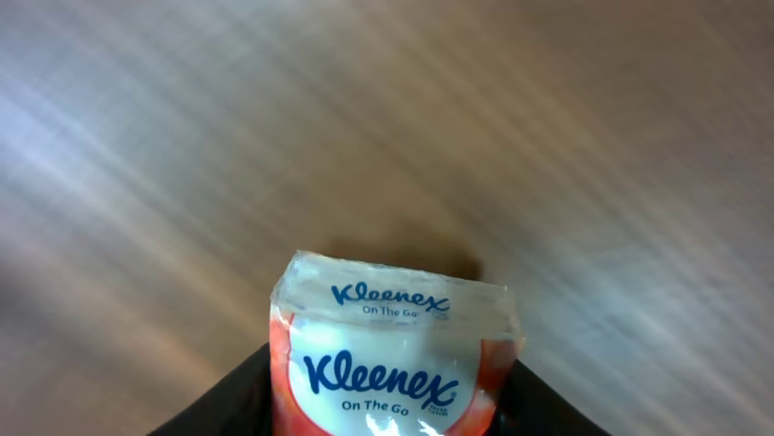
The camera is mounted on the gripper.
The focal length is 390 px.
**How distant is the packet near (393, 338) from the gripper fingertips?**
Looks like 1.2 in.

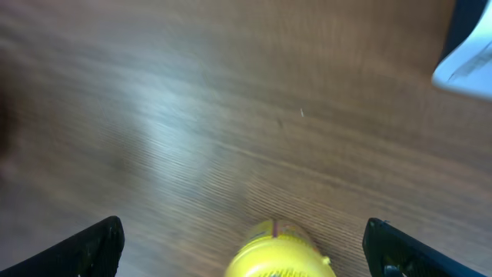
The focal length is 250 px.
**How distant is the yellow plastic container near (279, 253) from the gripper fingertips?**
Looks like 1.1 in.

